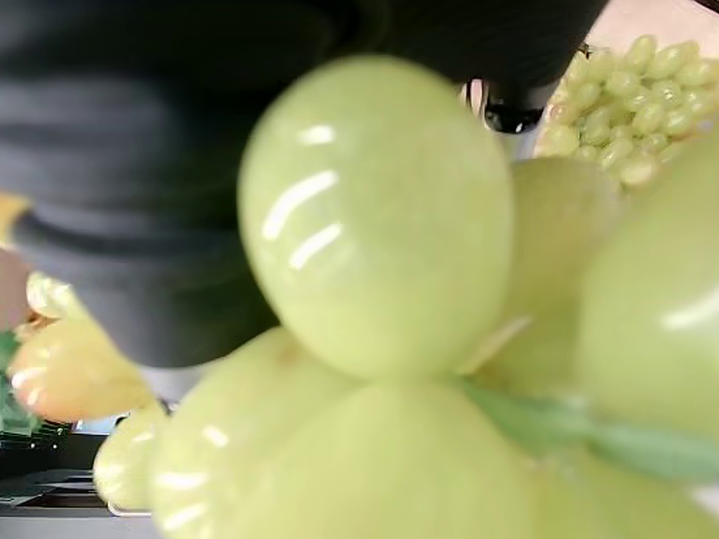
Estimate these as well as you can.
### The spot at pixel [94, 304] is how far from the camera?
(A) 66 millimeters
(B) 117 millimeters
A

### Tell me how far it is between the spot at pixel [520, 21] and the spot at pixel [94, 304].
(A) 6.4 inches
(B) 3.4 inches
B

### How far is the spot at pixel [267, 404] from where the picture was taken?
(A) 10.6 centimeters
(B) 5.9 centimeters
B

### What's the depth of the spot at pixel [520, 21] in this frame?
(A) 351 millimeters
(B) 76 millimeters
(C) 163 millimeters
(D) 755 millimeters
B

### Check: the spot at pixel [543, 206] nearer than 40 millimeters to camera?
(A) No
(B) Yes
A

